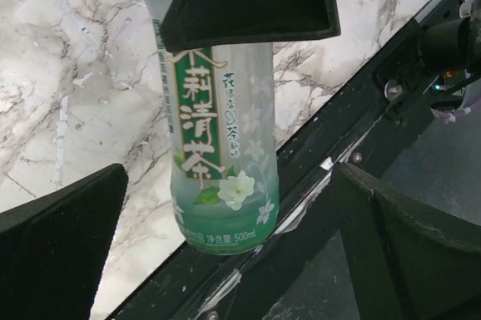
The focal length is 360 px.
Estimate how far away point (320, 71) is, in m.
0.415
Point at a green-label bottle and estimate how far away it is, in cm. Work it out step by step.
Position in the image: (219, 78)
Edges: (164, 91), (272, 76)
Size in the image = sqrt((272 - 164)^2 + (91 - 76)^2) = 109 px
Actual size ≈ 5.6 cm
Depth = focal length * actual size / size in the image = 360 * 5.6 / 109 = 18.5 cm
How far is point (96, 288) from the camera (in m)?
0.121
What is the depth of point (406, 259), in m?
0.085
